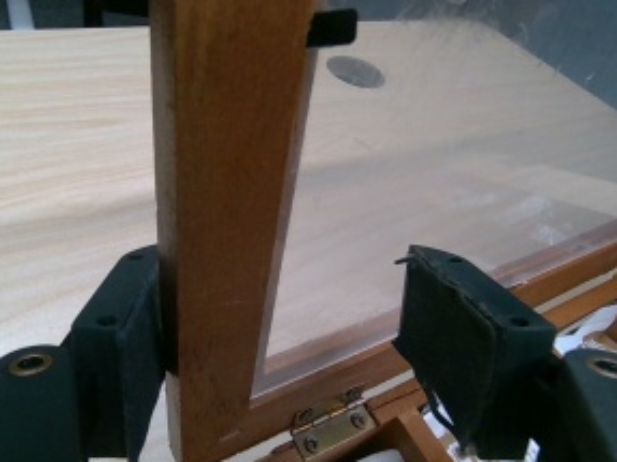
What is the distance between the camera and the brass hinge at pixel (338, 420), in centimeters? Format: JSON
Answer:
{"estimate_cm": 12.9}
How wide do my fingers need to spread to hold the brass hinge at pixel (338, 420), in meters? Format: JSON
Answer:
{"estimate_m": 0.011}
